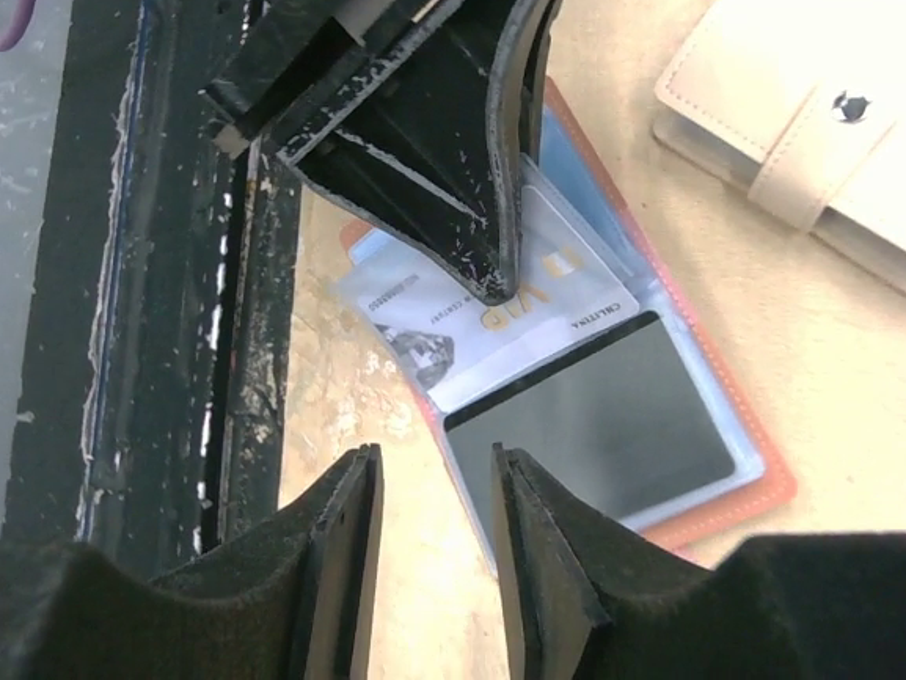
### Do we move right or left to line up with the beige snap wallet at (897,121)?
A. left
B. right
B

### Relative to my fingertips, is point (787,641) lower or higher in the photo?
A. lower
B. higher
A

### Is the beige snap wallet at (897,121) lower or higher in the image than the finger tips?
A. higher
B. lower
A

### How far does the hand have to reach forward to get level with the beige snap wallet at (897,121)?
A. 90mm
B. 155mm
A

